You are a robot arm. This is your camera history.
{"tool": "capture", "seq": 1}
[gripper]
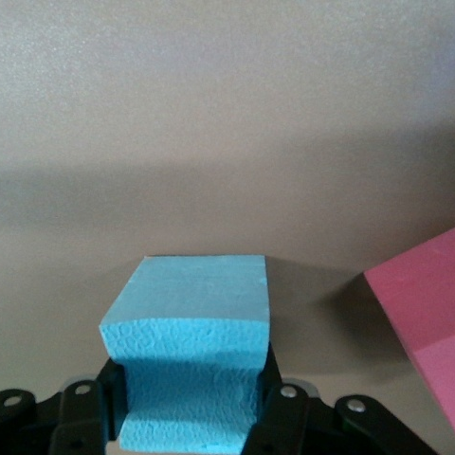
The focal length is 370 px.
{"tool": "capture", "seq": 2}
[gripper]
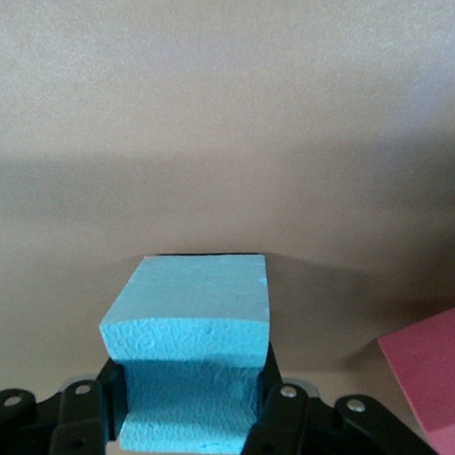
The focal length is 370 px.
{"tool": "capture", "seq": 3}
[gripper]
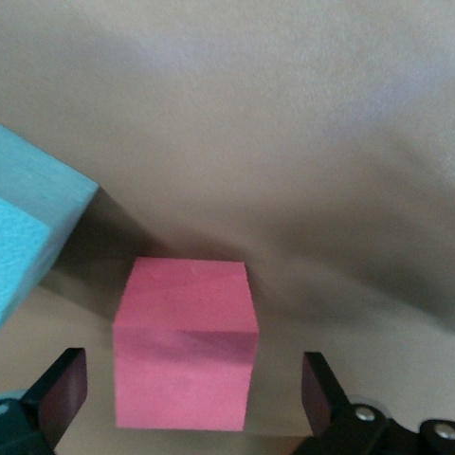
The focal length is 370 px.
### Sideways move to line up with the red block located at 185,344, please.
0.3 centimetres to the left

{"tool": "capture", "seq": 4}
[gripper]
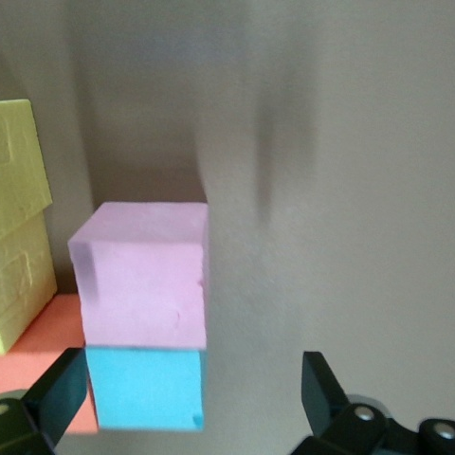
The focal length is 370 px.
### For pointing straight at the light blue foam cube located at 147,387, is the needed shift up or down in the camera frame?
down

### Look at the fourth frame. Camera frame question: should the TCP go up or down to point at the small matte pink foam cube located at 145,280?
up

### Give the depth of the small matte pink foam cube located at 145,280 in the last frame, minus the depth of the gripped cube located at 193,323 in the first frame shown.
4.4 centimetres

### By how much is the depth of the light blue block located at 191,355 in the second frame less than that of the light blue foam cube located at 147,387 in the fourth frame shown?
6.7 centimetres

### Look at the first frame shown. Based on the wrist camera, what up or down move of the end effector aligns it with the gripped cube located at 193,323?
3.5 centimetres up

